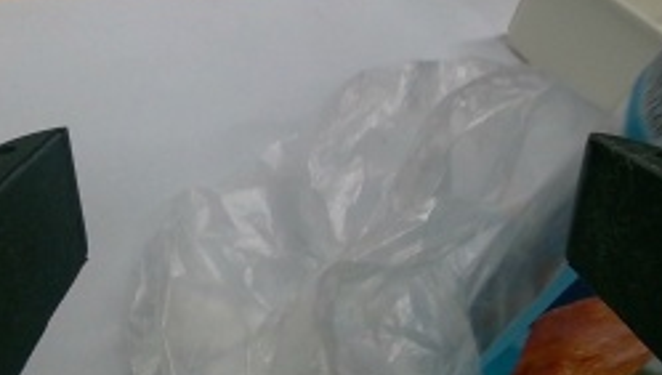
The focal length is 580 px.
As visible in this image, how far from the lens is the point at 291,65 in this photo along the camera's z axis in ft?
1.23

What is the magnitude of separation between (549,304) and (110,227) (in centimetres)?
17.8

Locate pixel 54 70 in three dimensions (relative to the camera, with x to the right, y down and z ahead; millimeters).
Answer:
(-152, -65, 304)

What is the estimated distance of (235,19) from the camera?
39.2cm

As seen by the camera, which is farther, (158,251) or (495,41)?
(495,41)

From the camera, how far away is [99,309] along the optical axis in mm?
221

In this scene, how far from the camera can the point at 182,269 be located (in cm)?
22.8

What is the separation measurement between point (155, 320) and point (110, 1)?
0.24 metres

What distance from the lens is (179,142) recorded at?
0.29 metres

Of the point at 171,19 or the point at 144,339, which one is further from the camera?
the point at 171,19

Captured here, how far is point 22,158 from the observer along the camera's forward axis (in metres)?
0.08

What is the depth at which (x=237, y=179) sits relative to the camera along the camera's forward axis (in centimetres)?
28.3

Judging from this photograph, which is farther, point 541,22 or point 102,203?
point 541,22

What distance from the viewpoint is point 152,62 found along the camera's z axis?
333 mm

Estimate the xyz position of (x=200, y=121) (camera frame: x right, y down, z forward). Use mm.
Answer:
(-72, -36, 310)

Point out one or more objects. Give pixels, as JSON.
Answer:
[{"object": "bag", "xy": [349, 253]}]

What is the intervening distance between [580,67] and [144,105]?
0.31m

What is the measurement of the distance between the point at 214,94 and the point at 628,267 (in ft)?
0.90
